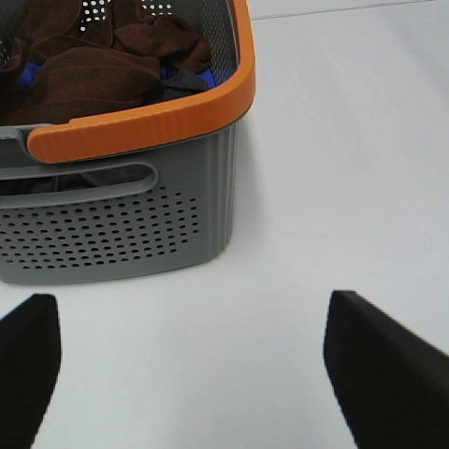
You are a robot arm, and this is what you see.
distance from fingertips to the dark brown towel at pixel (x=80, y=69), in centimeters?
34.2 cm
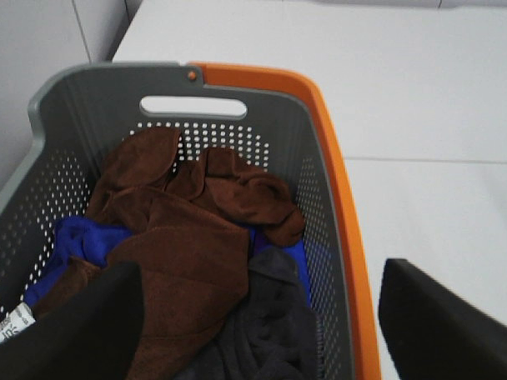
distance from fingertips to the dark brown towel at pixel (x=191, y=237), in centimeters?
25.3 cm
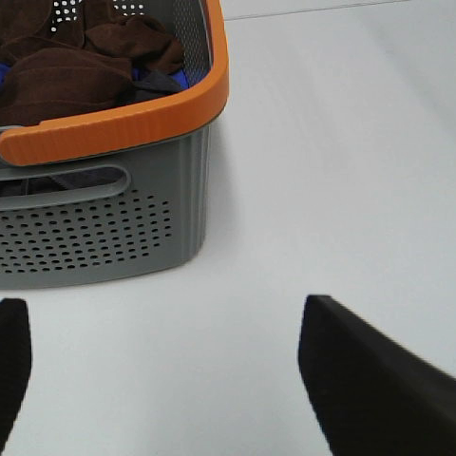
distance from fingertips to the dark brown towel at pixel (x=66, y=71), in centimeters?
33.6 cm
